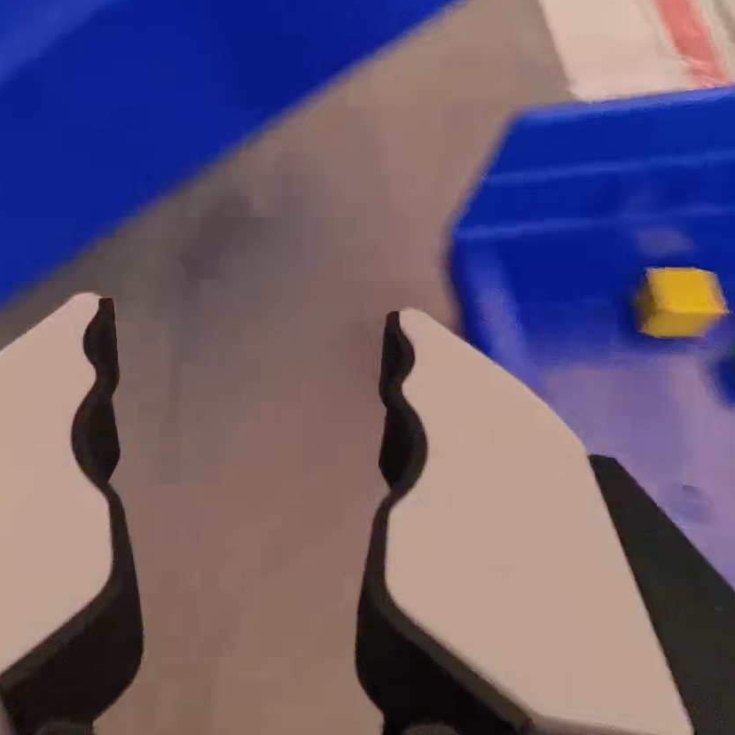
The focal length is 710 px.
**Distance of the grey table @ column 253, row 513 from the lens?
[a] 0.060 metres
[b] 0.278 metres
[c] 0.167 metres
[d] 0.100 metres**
b

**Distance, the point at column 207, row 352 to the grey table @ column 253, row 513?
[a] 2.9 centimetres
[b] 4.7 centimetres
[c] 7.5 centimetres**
c

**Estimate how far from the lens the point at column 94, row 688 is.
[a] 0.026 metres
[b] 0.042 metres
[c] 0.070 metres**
c

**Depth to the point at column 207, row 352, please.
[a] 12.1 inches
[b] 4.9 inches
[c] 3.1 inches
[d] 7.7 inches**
a

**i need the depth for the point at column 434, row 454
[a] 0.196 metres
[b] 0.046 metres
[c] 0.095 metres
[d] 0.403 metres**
c

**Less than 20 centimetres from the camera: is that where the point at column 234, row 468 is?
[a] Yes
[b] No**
b

